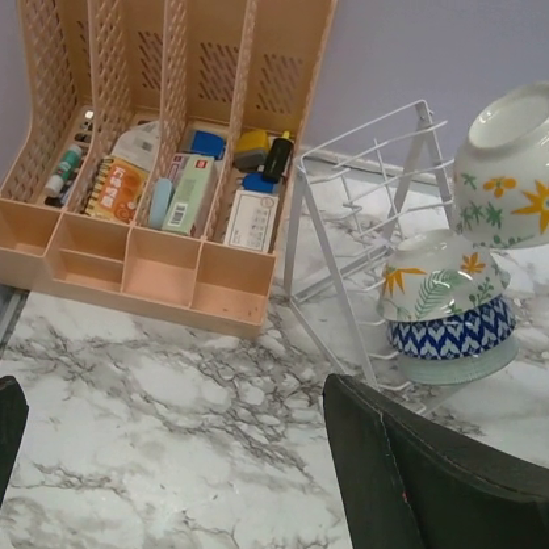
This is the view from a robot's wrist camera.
Does the blue-and-white zigzag bowl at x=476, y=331 lie left or right of the jaws? Tell me briefly.
Answer: Confirmed: right.
I'd like the distance from the camera to the blue-and-white zigzag bowl. Tell me briefly.
Answer: I'd say 452 mm.
